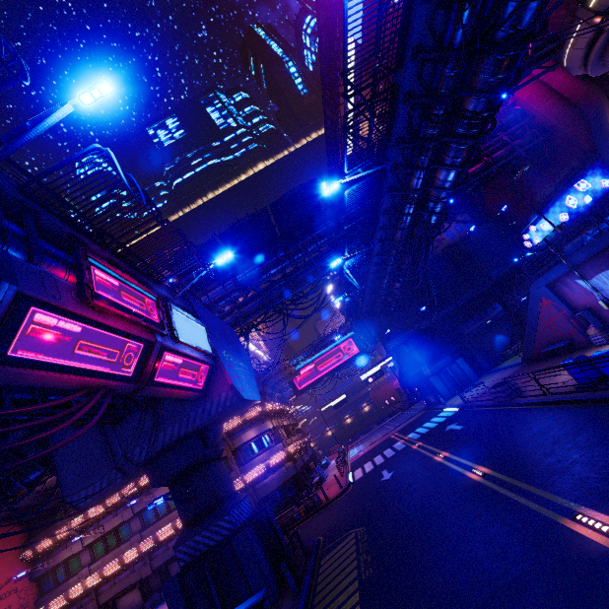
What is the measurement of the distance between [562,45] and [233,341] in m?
31.3

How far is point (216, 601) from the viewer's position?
12.2 metres

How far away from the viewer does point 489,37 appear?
376 inches

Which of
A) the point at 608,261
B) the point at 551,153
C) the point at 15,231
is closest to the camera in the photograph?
the point at 15,231

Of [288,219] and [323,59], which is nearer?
[288,219]

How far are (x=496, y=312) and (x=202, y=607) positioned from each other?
34659mm

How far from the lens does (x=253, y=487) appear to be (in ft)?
91.5

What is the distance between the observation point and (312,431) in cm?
7258

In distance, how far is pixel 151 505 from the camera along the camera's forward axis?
11713mm

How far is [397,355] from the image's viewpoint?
53.2 meters

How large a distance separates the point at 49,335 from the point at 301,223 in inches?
861

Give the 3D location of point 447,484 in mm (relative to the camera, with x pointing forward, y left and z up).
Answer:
(13194, -5969, -7478)

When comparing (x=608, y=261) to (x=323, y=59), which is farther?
(x=323, y=59)

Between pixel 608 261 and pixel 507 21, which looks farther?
pixel 608 261

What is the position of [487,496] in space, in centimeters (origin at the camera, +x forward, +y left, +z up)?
(1037, -597, -626)

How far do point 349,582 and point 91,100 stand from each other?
15.7 m

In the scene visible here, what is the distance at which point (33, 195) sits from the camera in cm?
801

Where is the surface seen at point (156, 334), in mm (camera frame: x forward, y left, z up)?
(10554, 4967, -1001)

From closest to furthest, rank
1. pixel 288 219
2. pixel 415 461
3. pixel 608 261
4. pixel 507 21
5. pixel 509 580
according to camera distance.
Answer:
pixel 509 580 → pixel 507 21 → pixel 608 261 → pixel 415 461 → pixel 288 219

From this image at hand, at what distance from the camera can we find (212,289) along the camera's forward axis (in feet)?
88.4

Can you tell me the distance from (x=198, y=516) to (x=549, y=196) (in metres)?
38.7

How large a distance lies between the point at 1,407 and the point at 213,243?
51.0 feet

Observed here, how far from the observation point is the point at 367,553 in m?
11.9
